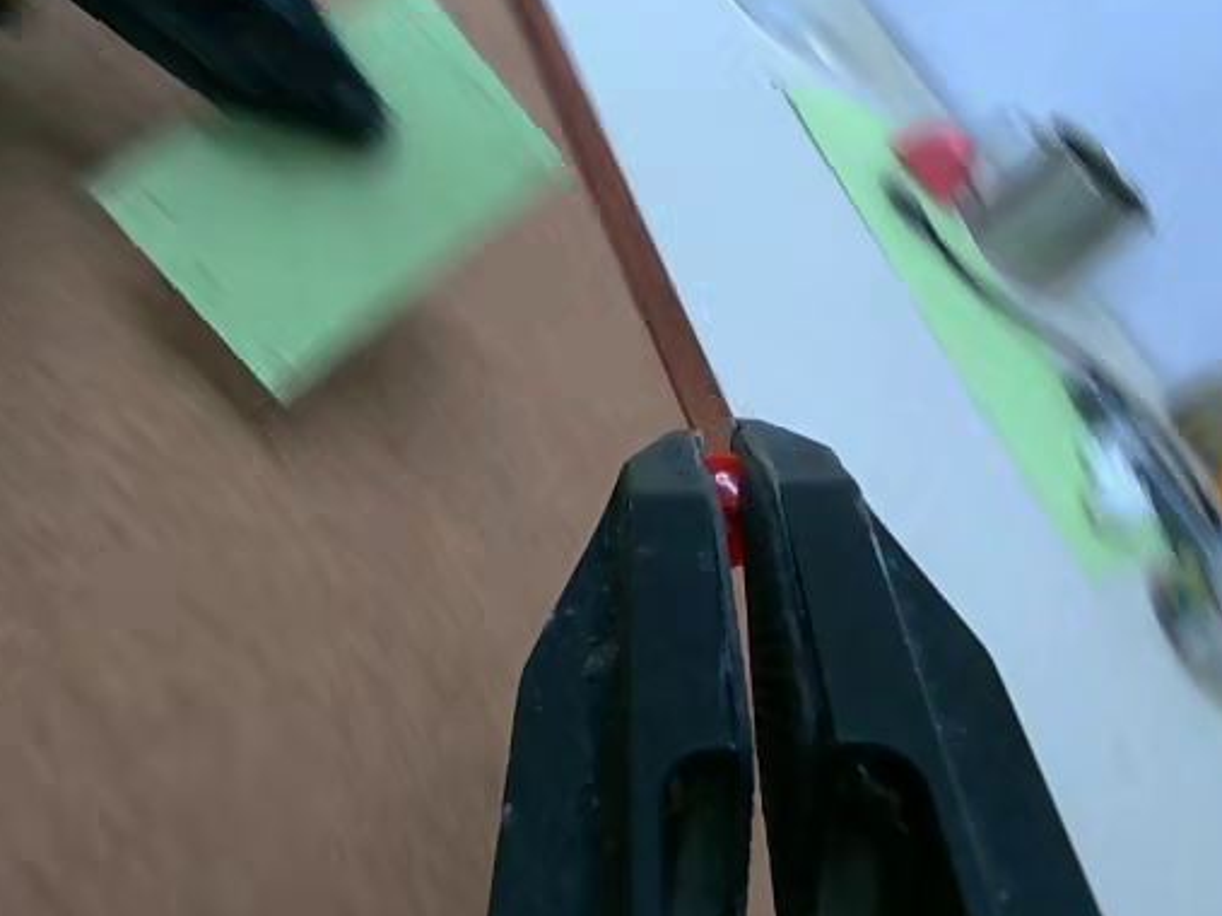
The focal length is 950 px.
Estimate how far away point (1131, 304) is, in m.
0.616
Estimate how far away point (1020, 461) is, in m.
0.416
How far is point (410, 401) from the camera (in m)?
0.225
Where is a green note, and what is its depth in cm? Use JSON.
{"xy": [297, 239], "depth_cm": 19.2}
